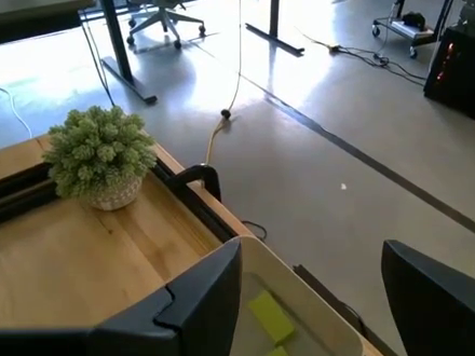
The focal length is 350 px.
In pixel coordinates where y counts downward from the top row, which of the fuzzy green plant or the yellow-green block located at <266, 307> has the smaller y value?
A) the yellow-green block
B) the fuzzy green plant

B

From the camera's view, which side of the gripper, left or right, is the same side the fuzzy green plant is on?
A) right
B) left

B

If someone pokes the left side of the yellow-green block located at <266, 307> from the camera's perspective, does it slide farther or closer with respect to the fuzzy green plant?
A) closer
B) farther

B

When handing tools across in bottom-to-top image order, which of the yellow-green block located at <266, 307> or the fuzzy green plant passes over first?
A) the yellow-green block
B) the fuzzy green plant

A

